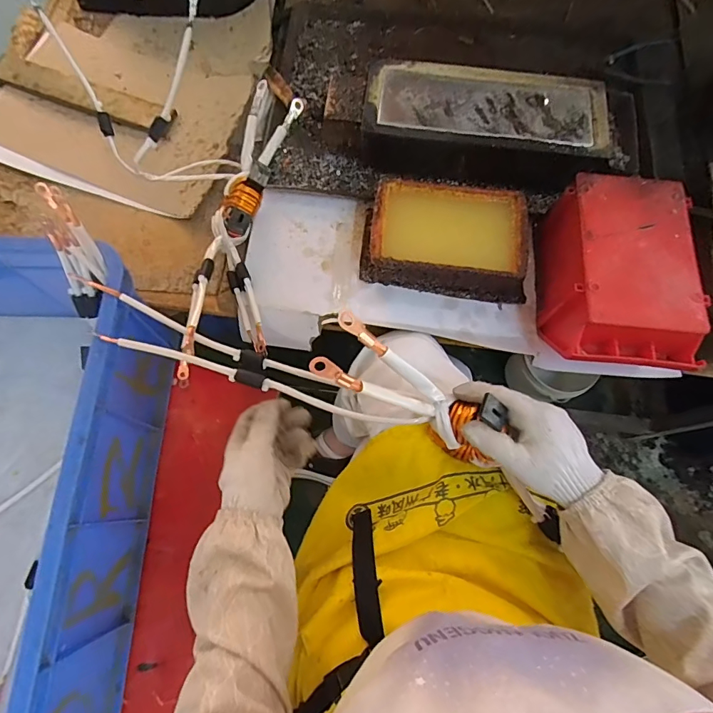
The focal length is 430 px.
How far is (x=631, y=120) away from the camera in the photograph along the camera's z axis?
24.12 inches

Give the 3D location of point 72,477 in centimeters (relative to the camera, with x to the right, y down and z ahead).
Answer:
(-27.0, 11.5, 41.1)

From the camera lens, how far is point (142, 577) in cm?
55.0

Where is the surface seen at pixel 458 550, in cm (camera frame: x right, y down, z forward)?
(10.6, 20.2, 45.0)

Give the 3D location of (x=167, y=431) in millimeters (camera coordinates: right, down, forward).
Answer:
(-268, 106, 610)

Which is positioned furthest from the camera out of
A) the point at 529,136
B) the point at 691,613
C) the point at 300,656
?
the point at 529,136

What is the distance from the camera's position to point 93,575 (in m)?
0.47

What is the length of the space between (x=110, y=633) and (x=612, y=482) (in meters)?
0.57

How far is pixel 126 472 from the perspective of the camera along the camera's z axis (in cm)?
53.6

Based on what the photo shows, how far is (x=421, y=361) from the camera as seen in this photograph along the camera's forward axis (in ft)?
1.72

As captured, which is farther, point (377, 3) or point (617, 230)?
point (377, 3)

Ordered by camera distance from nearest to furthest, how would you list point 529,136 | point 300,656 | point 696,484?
point 300,656
point 529,136
point 696,484

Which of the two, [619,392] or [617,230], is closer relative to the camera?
[617,230]

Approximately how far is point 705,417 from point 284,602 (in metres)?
1.23

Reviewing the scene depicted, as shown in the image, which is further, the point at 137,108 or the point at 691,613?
the point at 137,108

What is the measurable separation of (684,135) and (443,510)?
73.7 cm

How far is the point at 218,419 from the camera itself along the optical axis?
24.48 inches

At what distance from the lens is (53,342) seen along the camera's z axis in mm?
658

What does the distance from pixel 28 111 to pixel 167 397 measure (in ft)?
1.76

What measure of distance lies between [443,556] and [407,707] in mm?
239

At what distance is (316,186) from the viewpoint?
0.66 meters

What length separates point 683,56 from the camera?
772 millimetres

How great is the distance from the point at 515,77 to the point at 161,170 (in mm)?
560
